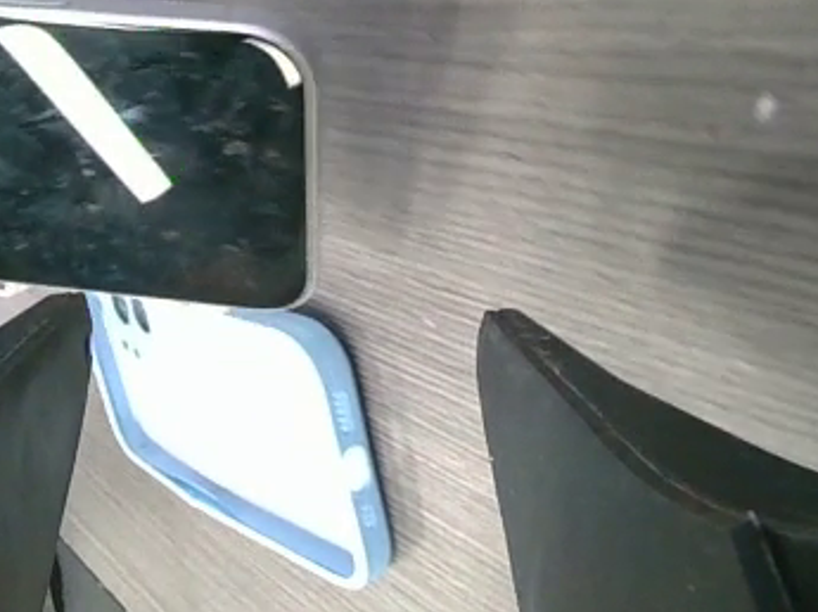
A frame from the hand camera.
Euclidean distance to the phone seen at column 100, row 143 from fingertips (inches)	1.9
